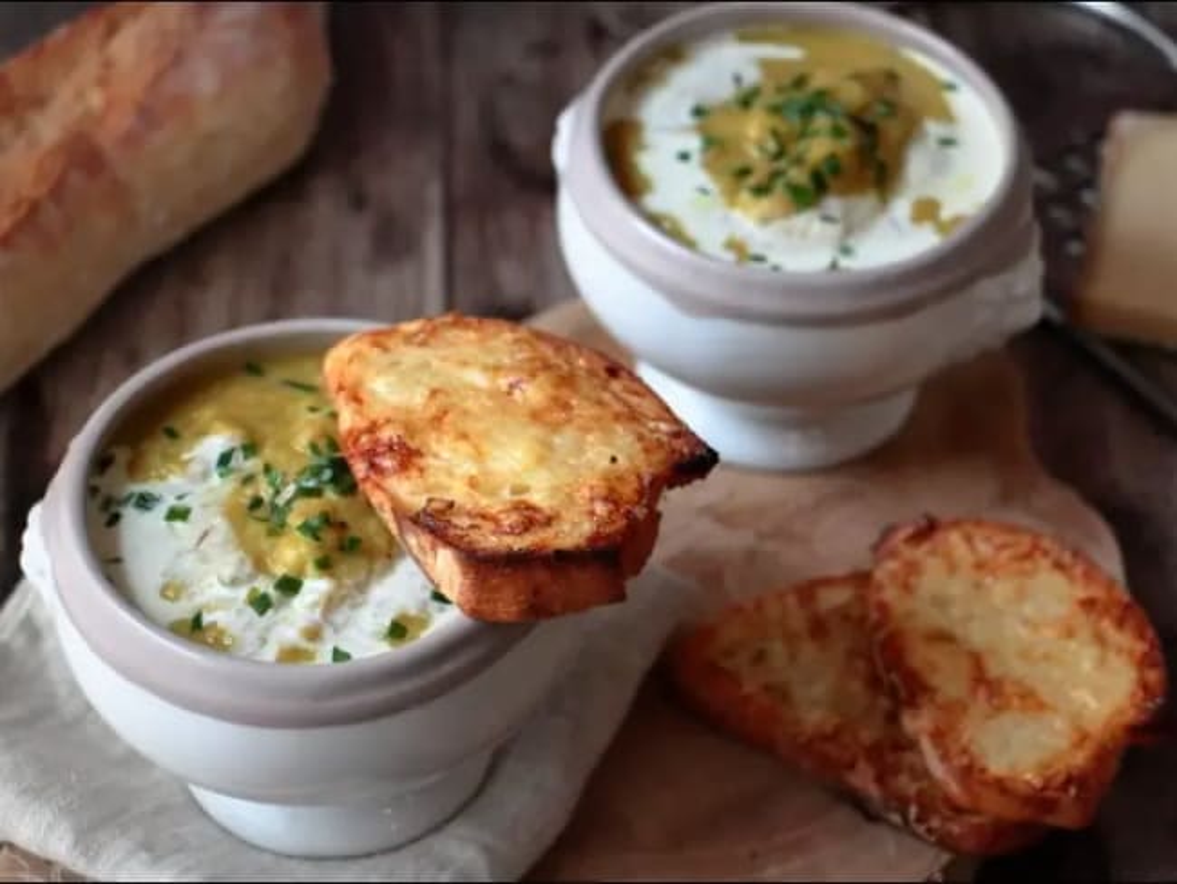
1. 30 cm — is the white ceramic soup bowl located at (283, 716) closer than that to the camera?
[a] No [b] Yes
a
2. Looking at this photo, is the creamy soup located at (801, 149) or the toasted bread slice located at (509, 459) farther from where the picture was taken?
[a] the toasted bread slice [b] the creamy soup
b
3. Under 30 cm from the camera, the toast resting on paper located at (824, 707)?
[a] No [b] Yes
a
